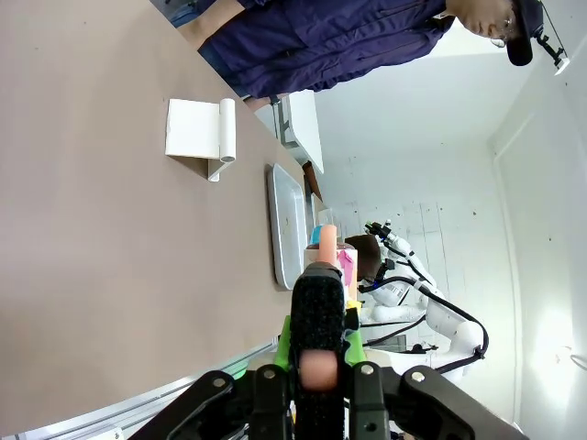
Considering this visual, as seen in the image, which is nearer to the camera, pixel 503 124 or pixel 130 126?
pixel 130 126

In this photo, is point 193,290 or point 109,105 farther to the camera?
point 193,290

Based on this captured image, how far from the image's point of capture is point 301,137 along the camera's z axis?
152.7 cm

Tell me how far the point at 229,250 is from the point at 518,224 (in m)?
3.26

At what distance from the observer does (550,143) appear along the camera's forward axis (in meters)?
2.05

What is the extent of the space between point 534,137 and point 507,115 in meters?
0.54

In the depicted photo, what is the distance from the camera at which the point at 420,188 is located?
347.5cm

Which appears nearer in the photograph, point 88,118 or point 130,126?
point 88,118

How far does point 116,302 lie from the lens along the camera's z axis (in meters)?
0.34

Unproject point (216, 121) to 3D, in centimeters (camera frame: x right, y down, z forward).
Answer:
(-12.7, -17.1, 52.2)

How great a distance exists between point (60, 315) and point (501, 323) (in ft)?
12.36

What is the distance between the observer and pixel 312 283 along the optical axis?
0.377 ft

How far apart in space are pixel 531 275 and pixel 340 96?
247.3 centimetres

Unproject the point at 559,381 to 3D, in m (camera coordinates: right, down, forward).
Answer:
(2.230, 1.321, 1.918)

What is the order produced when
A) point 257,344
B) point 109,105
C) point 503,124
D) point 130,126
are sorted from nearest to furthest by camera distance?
point 109,105 < point 130,126 < point 257,344 < point 503,124

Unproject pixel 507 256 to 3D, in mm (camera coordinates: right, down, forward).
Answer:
(2294, 337, 3052)

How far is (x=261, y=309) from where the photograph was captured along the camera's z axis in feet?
2.39

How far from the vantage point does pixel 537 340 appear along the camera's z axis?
2.40 meters

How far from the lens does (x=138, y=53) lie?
0.42 meters

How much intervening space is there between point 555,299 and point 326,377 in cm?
304.6

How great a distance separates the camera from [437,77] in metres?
2.40

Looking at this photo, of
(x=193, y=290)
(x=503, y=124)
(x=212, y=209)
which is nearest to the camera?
(x=193, y=290)

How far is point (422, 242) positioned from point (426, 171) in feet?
2.59
